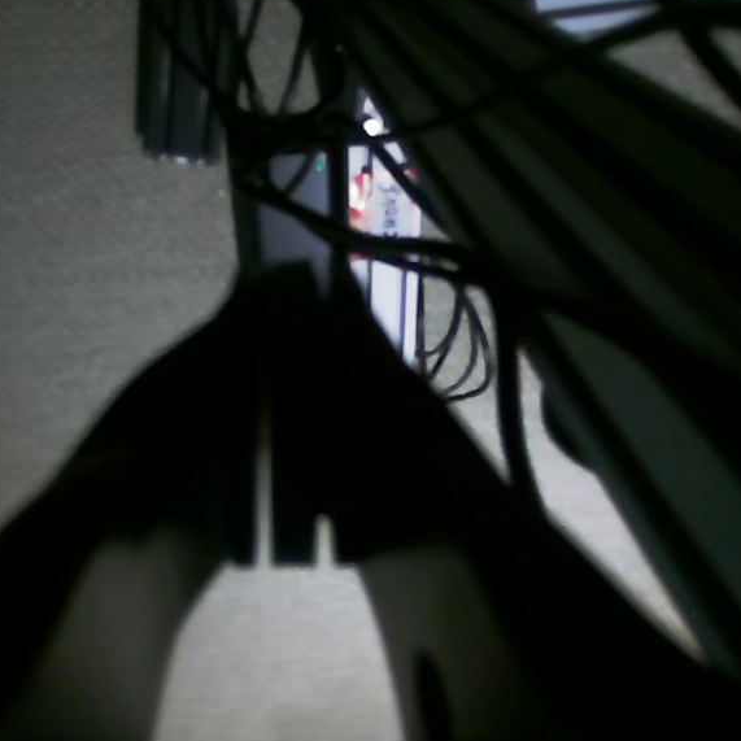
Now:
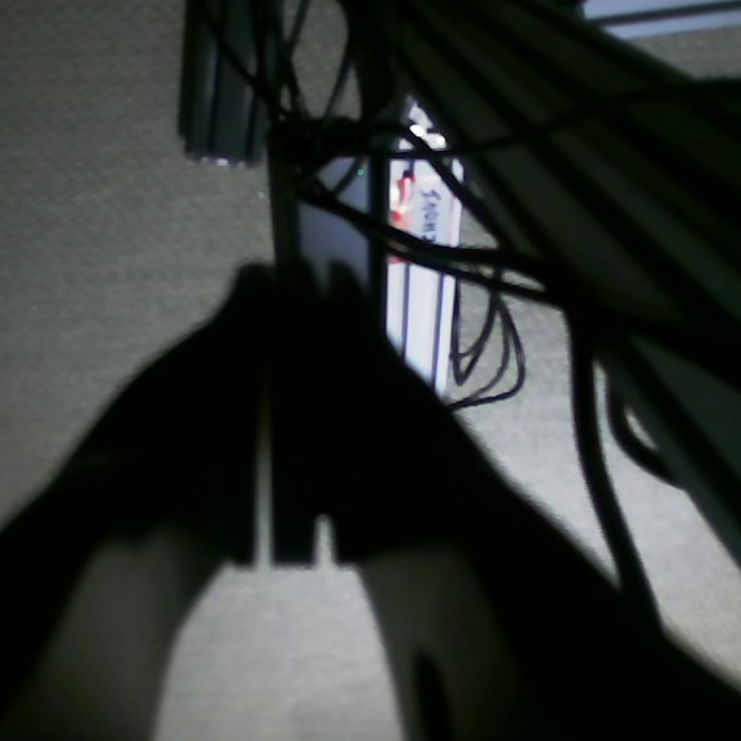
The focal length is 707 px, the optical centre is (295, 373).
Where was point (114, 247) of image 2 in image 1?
[75, 247]
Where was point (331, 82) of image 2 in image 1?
[286, 78]
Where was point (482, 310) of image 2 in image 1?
[448, 307]
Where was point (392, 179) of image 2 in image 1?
[351, 176]
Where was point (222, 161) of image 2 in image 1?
[181, 159]
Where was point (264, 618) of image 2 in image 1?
[239, 622]
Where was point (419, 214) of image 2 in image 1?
[379, 210]
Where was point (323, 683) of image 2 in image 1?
[304, 687]
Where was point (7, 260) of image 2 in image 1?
out of view
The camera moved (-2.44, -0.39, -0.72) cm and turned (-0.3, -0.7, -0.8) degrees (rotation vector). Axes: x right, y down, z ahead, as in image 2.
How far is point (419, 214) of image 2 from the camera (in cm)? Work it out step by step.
In image 1: (379, 210)
Lens distortion: small
With the camera's turn undone = (379, 210) rotated by (0.3, 0.7, 0.8) degrees = (390, 207)
Parallax in x = 390 - 419 = -29 px
Pixels from centre = 390 - 295 = 95 px
Depth = (focal length * move right - pixels from centre * move ahead) / parallax = (707 * (-2.44) - 95 * (-0.72)) / (-29) = (-1725.08 - (-68.4)) / (-29) = -1656.68 / (-29) = 57.1 cm
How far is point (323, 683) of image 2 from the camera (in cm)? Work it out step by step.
In image 1: (304, 687)
Lens distortion: small
With the camera's turn undone = (304, 687) rotated by (0.3, 0.7, 0.8) degrees = (308, 683)
Parallax in x = 308 - 323 = -15 px
Pixels from centre = 308 - 295 = 13 px
Depth = (focal length * move right - pixels from centre * move ahead) / parallax = (707 * (-2.44) - 13 * (-0.72)) / (-15) = (-1725.08 - (-9.36)) / (-15) = -1715.72 / (-15) = 114.4 cm
